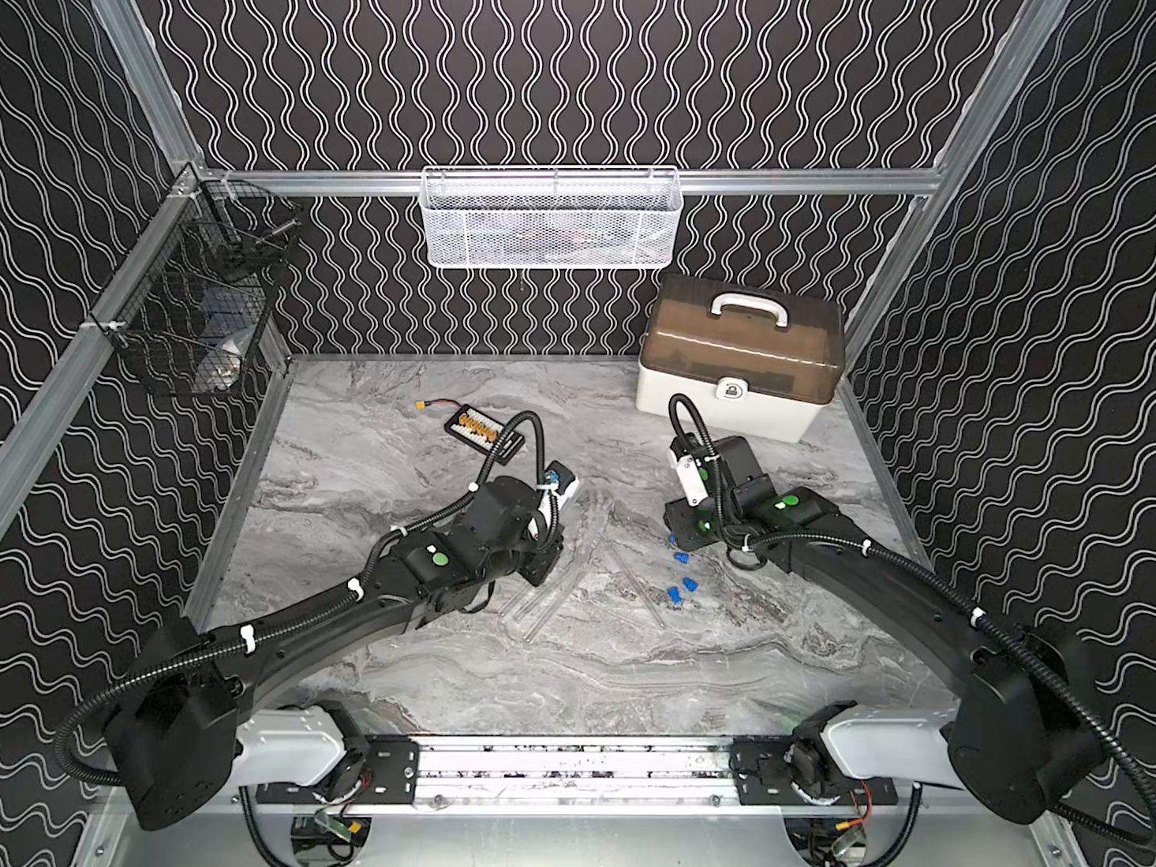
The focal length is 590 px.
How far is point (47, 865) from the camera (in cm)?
66.8
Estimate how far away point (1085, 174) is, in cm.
71.3
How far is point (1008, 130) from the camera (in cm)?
83.9
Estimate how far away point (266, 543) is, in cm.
97.1
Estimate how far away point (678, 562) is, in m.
0.95
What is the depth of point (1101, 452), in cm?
68.2
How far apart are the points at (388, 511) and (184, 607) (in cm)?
35.1
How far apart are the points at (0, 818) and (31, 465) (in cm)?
36.4
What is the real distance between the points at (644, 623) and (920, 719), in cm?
39.3
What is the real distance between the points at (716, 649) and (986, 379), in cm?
55.6
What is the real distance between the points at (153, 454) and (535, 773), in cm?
70.0
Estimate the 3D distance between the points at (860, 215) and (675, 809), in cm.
97.2
